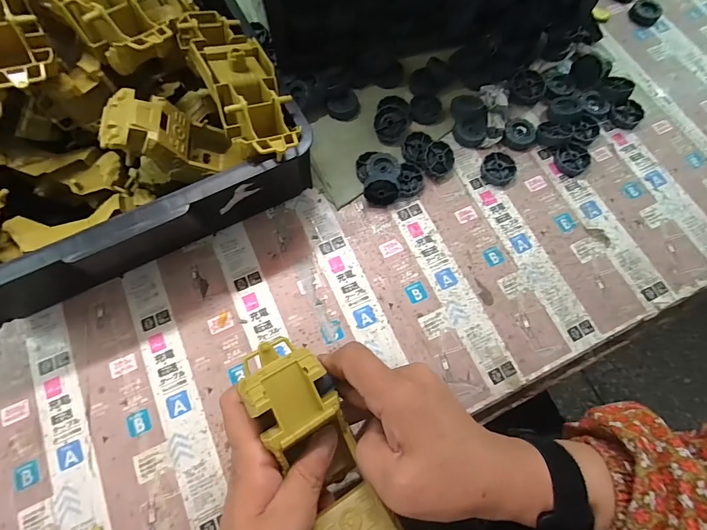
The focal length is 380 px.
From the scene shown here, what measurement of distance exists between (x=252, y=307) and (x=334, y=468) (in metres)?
0.173

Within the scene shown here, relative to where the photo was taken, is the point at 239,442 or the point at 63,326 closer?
the point at 239,442

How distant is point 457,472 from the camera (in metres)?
0.217

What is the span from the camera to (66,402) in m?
0.351

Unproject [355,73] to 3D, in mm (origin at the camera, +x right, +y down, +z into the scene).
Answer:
(3, -239, 460)

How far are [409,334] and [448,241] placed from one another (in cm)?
11.3

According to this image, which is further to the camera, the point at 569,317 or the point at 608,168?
the point at 608,168

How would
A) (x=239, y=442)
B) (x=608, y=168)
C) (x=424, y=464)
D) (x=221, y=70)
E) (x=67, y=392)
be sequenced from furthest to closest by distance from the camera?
(x=608, y=168)
(x=67, y=392)
(x=221, y=70)
(x=239, y=442)
(x=424, y=464)

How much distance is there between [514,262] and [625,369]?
2.901 ft

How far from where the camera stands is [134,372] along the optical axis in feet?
1.183

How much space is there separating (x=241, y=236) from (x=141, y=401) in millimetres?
183

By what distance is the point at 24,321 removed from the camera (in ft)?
1.220

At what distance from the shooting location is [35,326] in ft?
1.219

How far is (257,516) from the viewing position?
0.221m

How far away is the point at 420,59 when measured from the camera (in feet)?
1.521

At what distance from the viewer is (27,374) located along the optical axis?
356mm

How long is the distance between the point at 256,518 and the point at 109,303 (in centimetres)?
27.1

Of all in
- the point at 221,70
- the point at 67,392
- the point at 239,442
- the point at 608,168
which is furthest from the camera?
the point at 608,168

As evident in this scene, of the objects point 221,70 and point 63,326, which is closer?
point 221,70

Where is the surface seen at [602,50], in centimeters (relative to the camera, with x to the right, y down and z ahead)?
(33.4, -28.8, 49.2)

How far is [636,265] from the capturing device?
398 millimetres

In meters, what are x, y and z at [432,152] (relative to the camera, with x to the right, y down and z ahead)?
(0.089, -0.128, 0.421)

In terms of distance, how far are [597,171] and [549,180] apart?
0.195 ft
